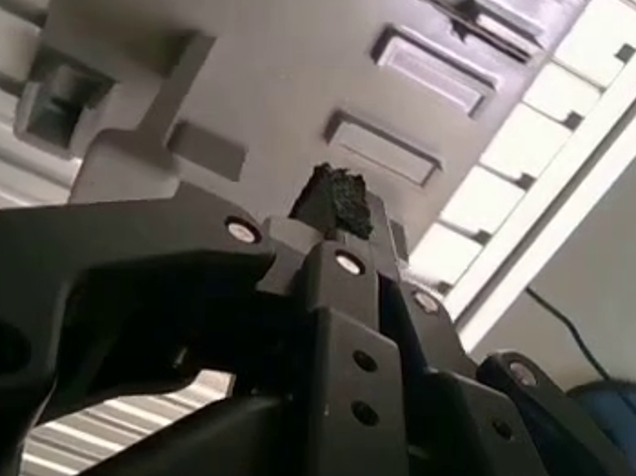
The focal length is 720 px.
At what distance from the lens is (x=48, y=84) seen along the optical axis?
327mm

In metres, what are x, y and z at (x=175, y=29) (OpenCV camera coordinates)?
(-0.066, -0.097, 0.333)

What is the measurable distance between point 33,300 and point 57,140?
27.0 centimetres

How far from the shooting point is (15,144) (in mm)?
372

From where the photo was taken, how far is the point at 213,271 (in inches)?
4.02

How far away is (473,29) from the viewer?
1.068 ft

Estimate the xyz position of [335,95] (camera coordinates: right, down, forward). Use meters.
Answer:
(0.008, -0.069, 0.347)

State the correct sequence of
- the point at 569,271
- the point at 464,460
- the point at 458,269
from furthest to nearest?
1. the point at 569,271
2. the point at 458,269
3. the point at 464,460

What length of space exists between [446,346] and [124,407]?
0.399 meters

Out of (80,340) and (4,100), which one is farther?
(4,100)

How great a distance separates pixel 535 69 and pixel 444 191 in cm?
7.5

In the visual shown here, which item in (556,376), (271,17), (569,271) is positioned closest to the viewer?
(271,17)

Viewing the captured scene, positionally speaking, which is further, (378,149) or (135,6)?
(378,149)

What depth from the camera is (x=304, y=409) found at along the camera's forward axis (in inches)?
3.20

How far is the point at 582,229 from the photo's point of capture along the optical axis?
4.258 feet

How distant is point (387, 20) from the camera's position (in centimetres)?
32.7

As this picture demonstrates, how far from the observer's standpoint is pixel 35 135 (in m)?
0.322

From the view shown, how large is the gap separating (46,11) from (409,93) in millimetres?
176

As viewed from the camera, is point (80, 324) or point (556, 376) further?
point (556, 376)

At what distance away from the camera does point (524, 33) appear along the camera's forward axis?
1.072 ft

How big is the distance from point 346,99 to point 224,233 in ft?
0.822

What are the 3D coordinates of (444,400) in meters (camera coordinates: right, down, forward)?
(0.017, 0.021, 0.095)

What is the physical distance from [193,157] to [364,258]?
0.732 feet
